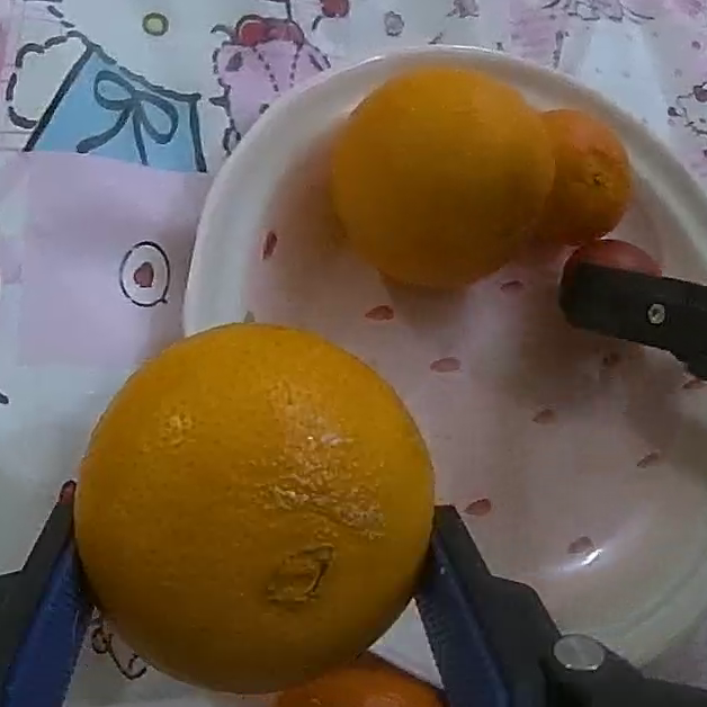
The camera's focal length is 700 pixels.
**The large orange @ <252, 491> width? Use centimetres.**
5.3

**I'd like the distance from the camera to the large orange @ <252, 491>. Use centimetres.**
9.3

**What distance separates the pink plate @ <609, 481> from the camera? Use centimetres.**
19.7

